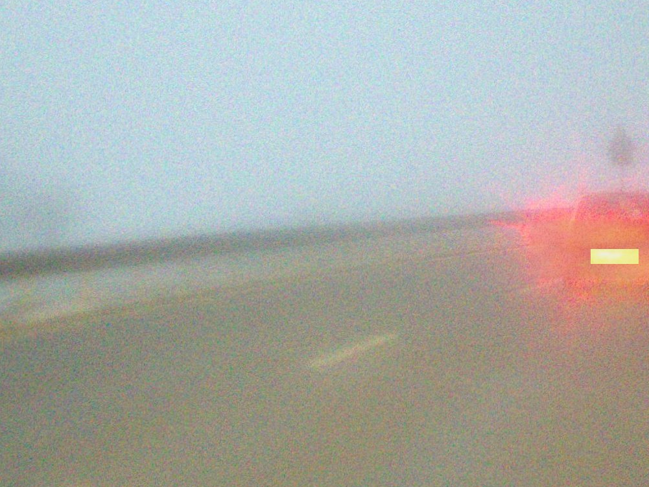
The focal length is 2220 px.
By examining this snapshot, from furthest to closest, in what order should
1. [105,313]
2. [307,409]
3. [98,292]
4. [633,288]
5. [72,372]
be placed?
[633,288] > [98,292] > [105,313] > [72,372] > [307,409]

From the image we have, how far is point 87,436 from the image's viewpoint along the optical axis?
44.6ft

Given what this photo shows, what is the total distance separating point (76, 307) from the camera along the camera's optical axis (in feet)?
79.9

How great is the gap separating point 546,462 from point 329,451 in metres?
1.30

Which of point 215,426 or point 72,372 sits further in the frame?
point 72,372

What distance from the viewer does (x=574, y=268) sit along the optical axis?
2986 centimetres

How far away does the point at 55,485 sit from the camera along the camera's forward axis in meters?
11.1

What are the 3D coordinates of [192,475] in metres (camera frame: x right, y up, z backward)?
(-0.70, -1.22, -11.84)

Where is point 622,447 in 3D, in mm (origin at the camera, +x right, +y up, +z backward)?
(1785, -1211, -13245)

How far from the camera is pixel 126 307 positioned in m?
25.4

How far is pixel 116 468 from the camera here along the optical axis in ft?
39.2

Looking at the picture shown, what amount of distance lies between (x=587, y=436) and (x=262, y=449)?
82.2 inches

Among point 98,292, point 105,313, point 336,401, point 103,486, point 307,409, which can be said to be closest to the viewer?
point 103,486

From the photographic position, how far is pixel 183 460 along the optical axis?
1238 cm

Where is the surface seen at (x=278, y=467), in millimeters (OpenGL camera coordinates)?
(-251, -1220, -12212)

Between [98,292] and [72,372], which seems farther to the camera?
[98,292]

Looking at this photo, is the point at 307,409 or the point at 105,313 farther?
the point at 105,313

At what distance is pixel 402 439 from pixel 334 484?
2136mm

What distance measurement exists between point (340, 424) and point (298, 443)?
4.24 ft

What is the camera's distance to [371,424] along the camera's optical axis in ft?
47.1

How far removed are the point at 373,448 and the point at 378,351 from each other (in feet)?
23.4

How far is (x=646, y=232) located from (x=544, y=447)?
55.2ft

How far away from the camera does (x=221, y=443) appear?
13.4 metres
